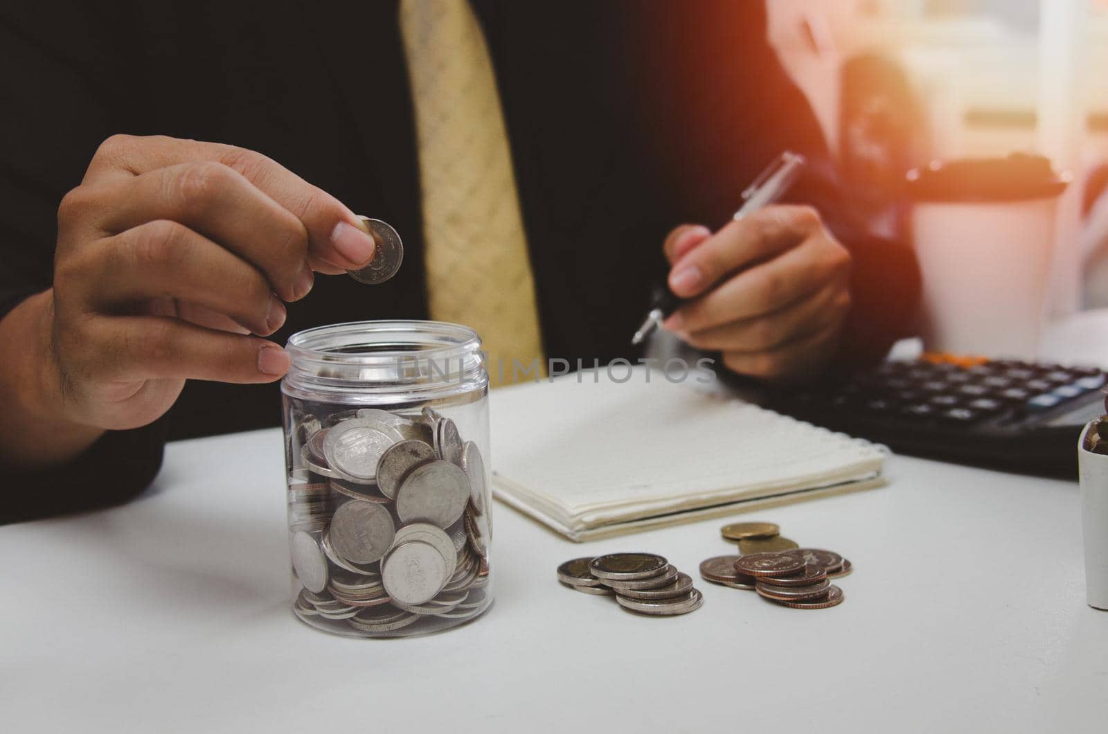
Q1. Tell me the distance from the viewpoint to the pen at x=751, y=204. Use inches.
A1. 25.0 inches

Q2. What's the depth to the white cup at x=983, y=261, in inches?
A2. 24.0 inches

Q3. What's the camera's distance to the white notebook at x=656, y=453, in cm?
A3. 52.7 centimeters

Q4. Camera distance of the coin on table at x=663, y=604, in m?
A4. 0.412 meters

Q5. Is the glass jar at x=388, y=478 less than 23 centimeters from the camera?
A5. no

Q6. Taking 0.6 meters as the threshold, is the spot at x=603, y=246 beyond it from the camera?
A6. yes

